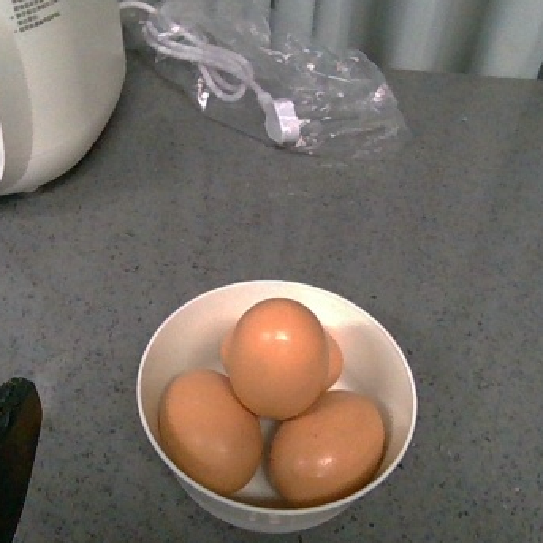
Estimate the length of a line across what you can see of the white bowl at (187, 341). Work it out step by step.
True span ~ 11.4 cm
Edge pixels: (176, 475), (377, 321)
Span in pixels = sqrt((377 - 176)**2 + (475 - 321)**2) = 253 px
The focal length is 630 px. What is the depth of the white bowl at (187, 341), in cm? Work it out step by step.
Depth = focal length * true span / span in pixels = 630 * 11.4 / 253 = 28.4 cm
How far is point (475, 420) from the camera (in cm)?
31.2
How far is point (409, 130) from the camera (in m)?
0.51
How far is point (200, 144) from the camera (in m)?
0.48
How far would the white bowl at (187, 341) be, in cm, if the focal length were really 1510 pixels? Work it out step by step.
Depth = focal length * true span / span in pixels = 1510 * 11.4 / 253 = 68.0 cm
